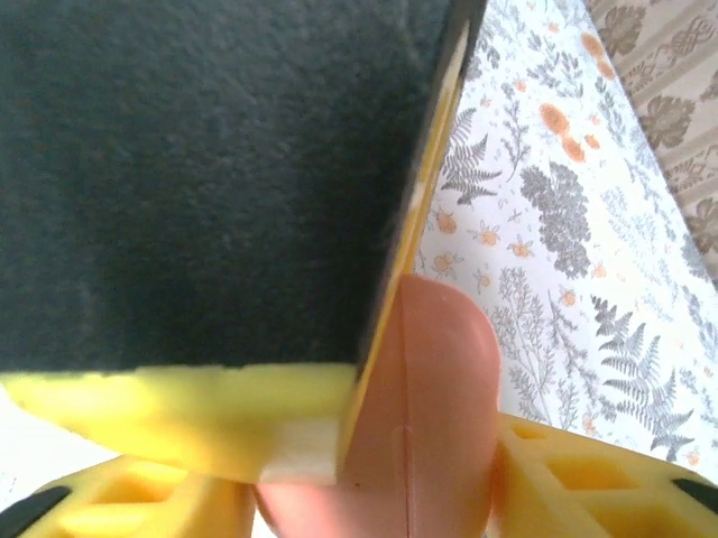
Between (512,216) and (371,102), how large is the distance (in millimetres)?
406

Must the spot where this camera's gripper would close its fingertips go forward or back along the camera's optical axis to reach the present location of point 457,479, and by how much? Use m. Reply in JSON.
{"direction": "back", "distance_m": 0.021}

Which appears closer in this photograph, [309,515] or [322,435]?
[322,435]

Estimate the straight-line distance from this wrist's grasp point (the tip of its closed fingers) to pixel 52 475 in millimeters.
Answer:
214

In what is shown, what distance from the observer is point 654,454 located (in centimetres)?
37.5

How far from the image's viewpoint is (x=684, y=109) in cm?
51.2

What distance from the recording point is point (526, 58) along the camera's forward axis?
1.661 feet

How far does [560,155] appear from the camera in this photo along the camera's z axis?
0.47 meters

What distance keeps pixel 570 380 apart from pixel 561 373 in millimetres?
10

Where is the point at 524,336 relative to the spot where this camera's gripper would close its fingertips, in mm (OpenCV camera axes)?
(134, 21, 271)

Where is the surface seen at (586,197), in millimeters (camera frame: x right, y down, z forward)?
(236, -75, 459)

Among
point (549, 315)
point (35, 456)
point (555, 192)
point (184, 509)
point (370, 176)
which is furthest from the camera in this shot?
point (555, 192)

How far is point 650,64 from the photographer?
54.2cm

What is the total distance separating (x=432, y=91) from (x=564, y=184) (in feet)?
1.57

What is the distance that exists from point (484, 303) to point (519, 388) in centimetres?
7.2

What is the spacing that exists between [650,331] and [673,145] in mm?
254

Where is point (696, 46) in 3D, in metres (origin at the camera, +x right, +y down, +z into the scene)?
(0.382, -0.255, 0.497)

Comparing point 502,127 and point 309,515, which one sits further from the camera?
point 502,127

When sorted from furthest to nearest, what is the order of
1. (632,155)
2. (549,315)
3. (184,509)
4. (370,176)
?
1. (632,155)
2. (549,315)
3. (184,509)
4. (370,176)

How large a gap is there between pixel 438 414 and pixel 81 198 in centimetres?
5.7

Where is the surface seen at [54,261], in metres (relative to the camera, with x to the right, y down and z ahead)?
(-0.022, -0.001, 0.032)

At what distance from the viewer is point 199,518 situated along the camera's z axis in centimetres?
6.0

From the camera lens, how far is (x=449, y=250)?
365mm

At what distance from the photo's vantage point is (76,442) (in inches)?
8.93

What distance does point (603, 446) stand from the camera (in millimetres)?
74

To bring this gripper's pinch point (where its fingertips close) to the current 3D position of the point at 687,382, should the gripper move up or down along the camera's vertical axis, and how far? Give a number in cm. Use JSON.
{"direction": "down", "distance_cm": 7.5}

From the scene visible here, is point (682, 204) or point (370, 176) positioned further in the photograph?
point (682, 204)
